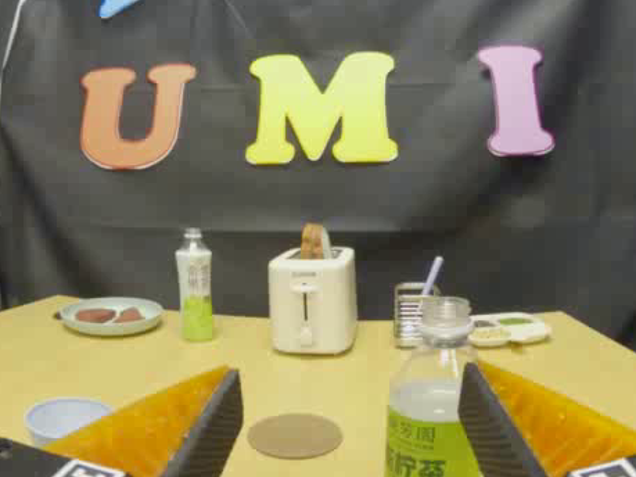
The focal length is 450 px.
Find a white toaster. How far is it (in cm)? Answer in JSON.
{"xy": [312, 300], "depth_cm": 64.5}
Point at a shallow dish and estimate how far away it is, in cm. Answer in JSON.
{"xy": [510, 327], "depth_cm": 69.3}
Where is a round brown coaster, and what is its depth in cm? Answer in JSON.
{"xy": [295, 436], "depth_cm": 37.3}
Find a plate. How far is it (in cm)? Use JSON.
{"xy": [111, 315], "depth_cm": 72.0}
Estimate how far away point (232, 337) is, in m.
0.73
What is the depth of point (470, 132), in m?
0.93
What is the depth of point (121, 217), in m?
0.94
